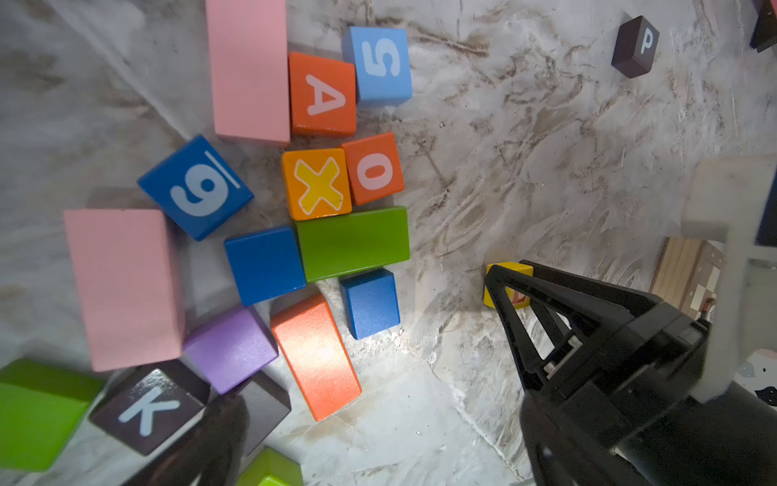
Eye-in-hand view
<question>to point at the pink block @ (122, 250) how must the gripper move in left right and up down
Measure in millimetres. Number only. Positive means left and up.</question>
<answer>[99, 42]</answer>
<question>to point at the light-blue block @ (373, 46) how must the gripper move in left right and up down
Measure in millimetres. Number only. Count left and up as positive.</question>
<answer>[5, 112]</answer>
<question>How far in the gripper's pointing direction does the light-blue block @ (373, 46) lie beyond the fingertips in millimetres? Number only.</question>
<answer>95</answer>
